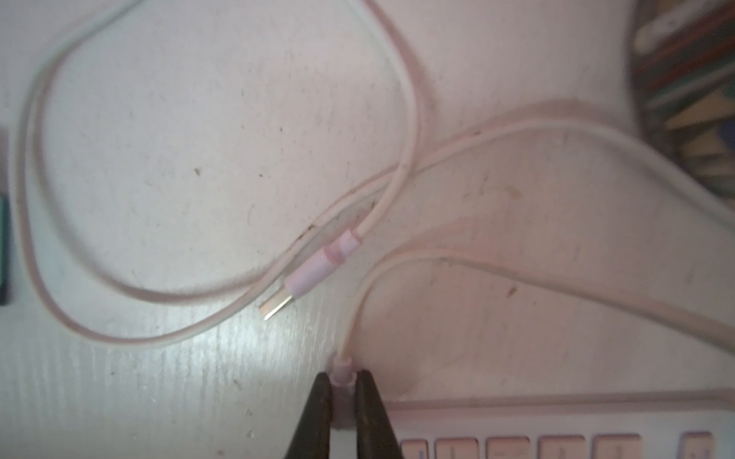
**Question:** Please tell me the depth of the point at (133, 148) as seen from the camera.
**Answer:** Estimated at 3.2 inches.

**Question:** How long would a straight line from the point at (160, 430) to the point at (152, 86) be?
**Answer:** Around 4.7 inches.

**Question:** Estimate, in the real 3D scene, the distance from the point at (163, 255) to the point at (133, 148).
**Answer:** Just about 1.3 inches.

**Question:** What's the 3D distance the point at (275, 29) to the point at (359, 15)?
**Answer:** approx 1.0 inches

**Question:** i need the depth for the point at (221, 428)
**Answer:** Its depth is about 3.9 inches.

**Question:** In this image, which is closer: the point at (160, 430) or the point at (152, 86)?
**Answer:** Pretty sure it's the point at (152, 86).

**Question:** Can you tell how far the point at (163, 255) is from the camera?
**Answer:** The point at (163, 255) sits about 3.5 inches away.

